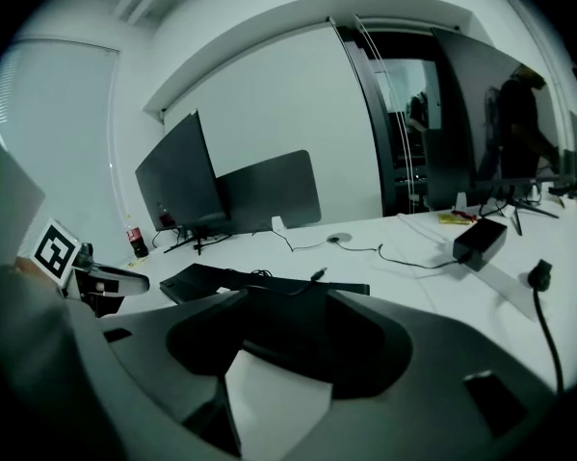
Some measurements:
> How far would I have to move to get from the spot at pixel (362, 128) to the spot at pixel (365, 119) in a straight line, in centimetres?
I get 4.3 cm.
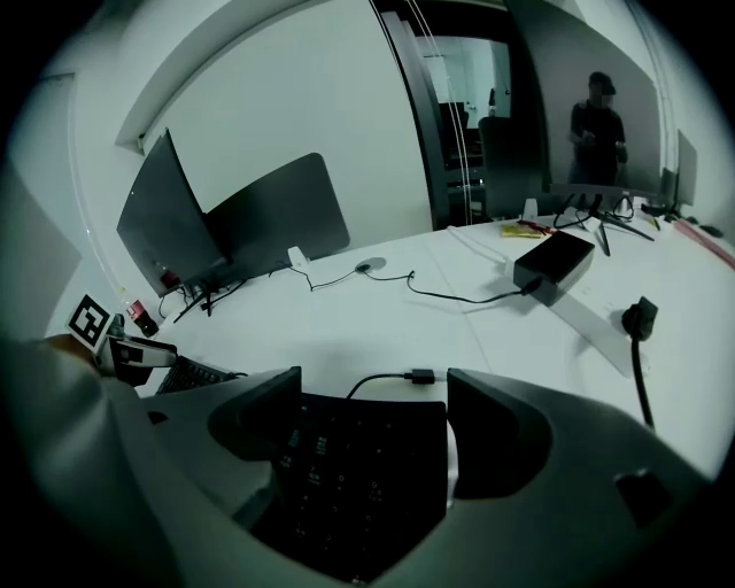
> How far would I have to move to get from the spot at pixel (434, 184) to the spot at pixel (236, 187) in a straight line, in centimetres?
I get 76.7 cm.
